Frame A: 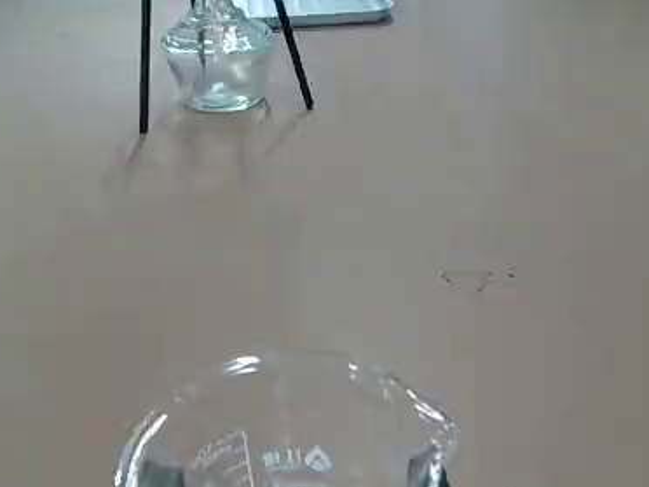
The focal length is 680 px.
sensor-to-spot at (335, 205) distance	0.36 m
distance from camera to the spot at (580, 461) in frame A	0.21 m
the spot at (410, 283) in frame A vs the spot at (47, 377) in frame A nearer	the spot at (47, 377) in frame A
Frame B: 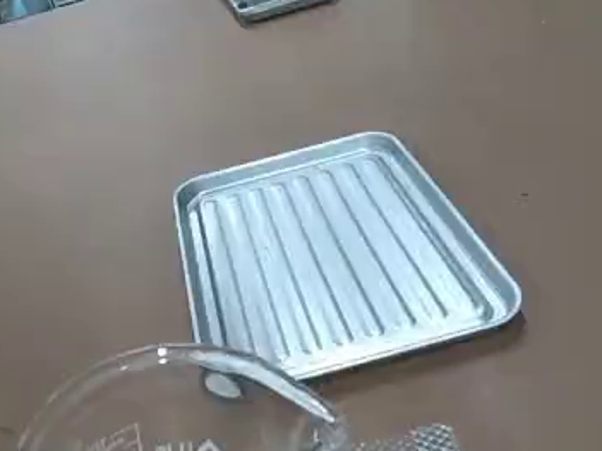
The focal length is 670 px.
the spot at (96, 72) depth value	0.90 m
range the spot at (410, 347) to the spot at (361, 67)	0.44 m
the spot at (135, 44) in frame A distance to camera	0.64 m
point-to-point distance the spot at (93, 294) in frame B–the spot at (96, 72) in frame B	0.50 m
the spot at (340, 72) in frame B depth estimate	0.75 m
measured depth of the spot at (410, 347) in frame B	0.39 m
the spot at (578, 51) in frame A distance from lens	0.58 m
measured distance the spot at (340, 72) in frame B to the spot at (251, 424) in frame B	0.64 m
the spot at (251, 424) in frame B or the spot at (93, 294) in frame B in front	the spot at (251, 424) in frame B
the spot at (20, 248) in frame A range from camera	0.33 m
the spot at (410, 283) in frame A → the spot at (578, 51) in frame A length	0.38 m
